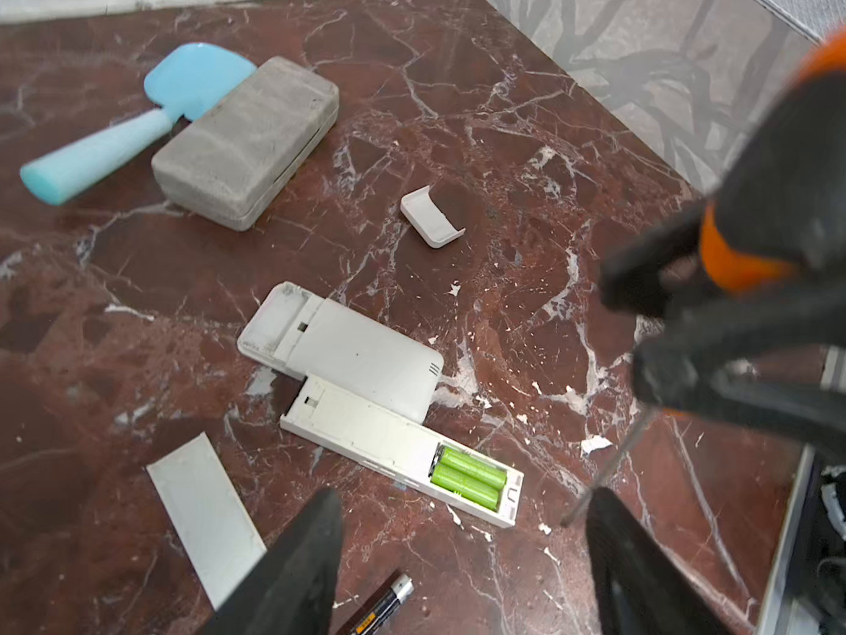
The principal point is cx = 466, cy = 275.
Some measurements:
Question: Determine the 3D coordinates of the flat white cover strip in the camera frame, defined as x right, y down, z forward, and express them in mm.
Answer: (-140, 119, 219)

Question: Along the camera axes (x right, y down, z forward), how far is the wider white remote from the camera in each direction? Give signed values in mm.
Answer: (-76, 50, 275)

Question: Find the slim white remote control in the camera frame (x right, y down, z forward) and report its coordinates in mm.
Answer: (-47, 93, 252)

